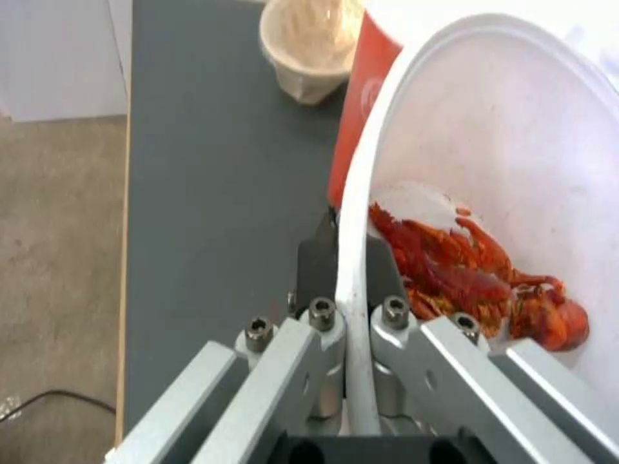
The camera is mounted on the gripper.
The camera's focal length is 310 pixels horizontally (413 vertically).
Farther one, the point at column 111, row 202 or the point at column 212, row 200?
The point at column 111, row 202
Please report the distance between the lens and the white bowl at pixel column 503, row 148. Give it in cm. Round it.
20 cm
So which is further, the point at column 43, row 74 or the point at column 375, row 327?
The point at column 43, row 74
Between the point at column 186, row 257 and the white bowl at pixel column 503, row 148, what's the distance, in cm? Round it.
27 cm
